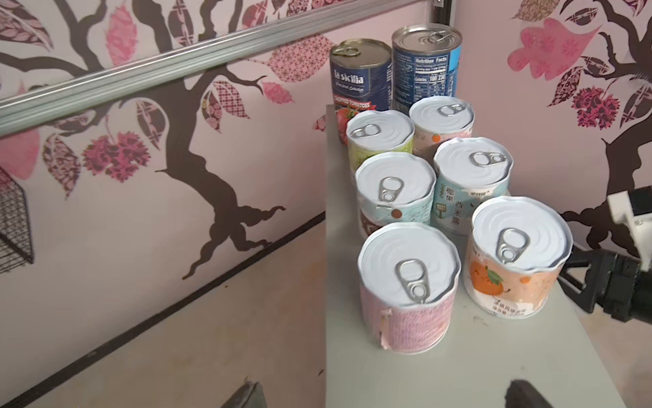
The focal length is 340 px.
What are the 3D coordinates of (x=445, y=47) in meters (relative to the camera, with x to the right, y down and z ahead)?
(0.139, -0.168, 0.372)

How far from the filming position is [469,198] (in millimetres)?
293

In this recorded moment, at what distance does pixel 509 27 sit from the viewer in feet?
2.202

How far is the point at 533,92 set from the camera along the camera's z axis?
681 mm

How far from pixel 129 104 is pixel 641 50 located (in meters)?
0.832

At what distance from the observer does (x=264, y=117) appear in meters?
0.712

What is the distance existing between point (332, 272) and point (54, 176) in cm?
48.1

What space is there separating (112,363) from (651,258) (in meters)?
0.863

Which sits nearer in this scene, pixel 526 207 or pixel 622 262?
pixel 526 207

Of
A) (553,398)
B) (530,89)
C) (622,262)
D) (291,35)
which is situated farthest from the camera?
(530,89)

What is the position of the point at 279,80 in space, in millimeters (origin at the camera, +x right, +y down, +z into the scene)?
(-84, -226, 692)

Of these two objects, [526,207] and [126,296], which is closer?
[526,207]

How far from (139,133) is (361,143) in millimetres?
419

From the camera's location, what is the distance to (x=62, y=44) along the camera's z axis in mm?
500

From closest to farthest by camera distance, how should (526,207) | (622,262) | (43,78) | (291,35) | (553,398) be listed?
(553,398) → (526,207) → (622,262) → (43,78) → (291,35)

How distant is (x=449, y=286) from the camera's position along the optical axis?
0.221 meters

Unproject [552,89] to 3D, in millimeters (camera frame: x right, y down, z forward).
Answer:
(477, -226, 644)

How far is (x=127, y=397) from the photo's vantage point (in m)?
0.635

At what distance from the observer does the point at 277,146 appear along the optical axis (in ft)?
2.494

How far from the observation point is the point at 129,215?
2.153 feet

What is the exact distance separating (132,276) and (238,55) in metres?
0.438

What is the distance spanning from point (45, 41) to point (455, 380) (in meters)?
0.596
